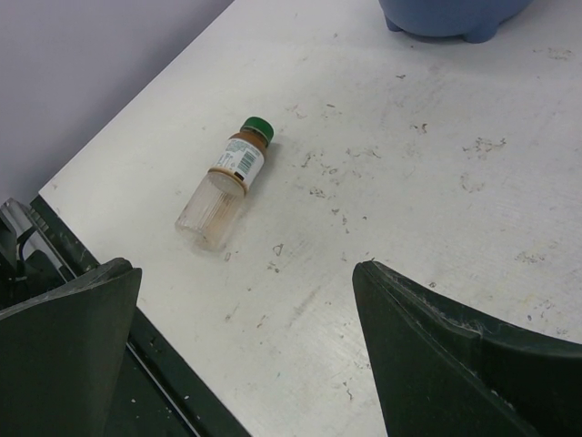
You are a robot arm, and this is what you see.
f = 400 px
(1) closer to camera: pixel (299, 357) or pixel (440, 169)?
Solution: pixel (299, 357)
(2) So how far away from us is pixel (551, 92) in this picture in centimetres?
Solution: 42.1
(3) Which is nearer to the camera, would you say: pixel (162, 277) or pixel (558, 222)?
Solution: pixel (558, 222)
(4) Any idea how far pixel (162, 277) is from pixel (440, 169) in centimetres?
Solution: 32.6
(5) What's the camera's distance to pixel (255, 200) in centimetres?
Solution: 47.1
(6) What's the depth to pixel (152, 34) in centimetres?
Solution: 73.9
